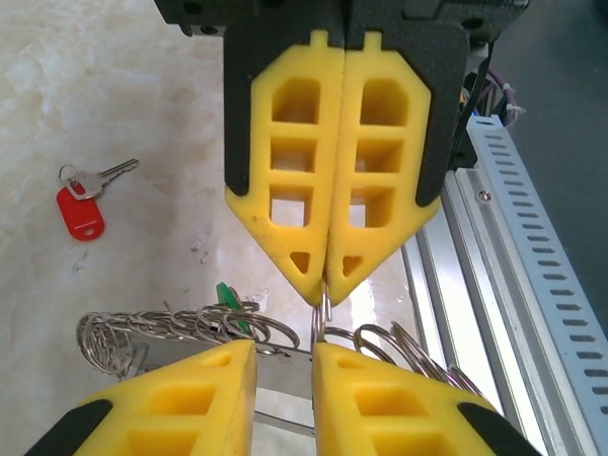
fingertip-to-red key at (81,208) distance	23 cm
